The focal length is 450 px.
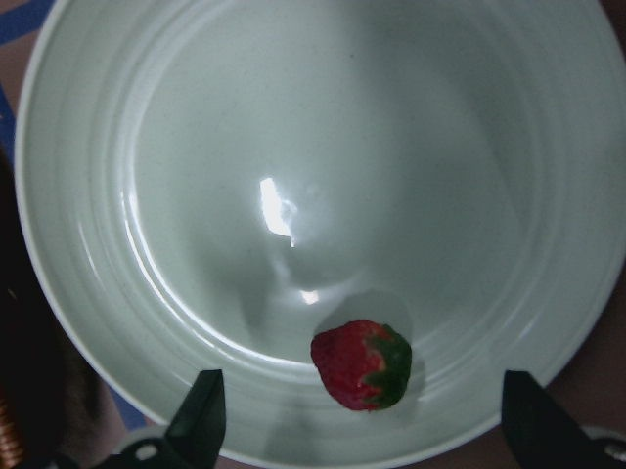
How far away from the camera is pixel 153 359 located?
0.173m

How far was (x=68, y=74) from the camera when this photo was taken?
0.150 m

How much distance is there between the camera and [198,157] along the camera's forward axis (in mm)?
166

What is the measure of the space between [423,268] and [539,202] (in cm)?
4.6

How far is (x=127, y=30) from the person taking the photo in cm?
15.2

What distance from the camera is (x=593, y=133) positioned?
144 mm

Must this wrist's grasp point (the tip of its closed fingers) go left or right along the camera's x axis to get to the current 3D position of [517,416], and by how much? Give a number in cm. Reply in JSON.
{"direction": "right", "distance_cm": 4.7}

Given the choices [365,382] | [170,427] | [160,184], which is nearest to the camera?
[170,427]

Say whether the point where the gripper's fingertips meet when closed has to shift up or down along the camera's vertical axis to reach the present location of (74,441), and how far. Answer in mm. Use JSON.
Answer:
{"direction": "down", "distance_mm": 31}

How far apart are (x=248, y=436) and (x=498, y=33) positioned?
16.7 centimetres

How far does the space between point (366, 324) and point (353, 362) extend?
14mm

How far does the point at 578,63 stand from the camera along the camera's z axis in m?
0.140

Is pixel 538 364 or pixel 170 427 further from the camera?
pixel 538 364

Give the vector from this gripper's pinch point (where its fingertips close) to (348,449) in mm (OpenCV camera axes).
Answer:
(0, 22, 8)

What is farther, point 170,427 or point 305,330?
point 305,330

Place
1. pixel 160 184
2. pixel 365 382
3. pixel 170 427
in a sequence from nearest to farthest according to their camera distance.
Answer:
pixel 170 427 → pixel 365 382 → pixel 160 184

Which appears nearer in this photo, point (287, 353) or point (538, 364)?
point (538, 364)

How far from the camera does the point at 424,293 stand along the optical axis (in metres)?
0.172

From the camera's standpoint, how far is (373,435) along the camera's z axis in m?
0.170

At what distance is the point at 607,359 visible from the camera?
17.5 centimetres

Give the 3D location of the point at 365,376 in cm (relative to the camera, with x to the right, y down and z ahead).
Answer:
(1.6, 4.6, 14.8)

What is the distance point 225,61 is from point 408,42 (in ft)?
0.209

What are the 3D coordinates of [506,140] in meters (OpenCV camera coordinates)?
(0.066, -0.033, 0.158)

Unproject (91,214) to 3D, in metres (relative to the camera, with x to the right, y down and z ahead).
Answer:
(-0.083, -0.008, 0.167)

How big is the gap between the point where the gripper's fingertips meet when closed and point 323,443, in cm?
2.5

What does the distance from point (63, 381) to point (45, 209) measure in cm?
7.9

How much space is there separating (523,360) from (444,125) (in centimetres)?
8.6
